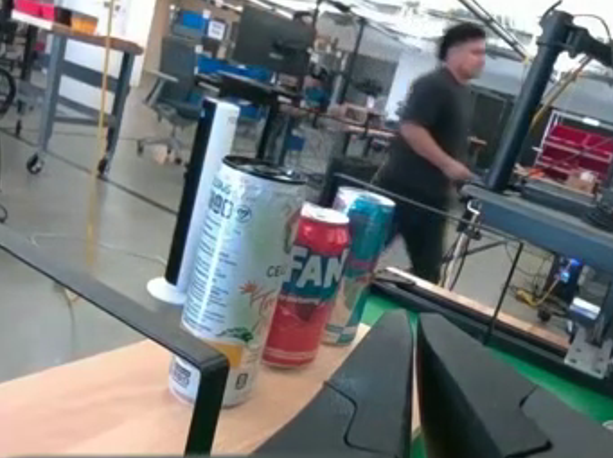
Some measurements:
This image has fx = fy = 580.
Using top-left origin pixel coordinates, which of the blue can at pixel (369, 209) or the red Fanta can at pixel (310, 290) has the maximum vertical coordinate? Answer in JSON.
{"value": "the red Fanta can"}
If grasping right here misses the red Fanta can at pixel (310, 290), was the gripper too far to the right or left in the camera view? Answer in JSON.
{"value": "right"}
If the photo were rotated 90 degrees clockwise, which would be further right: the red Fanta can at pixel (310, 290) or the blue can at pixel (369, 209)? Answer in JSON.
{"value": "the blue can"}
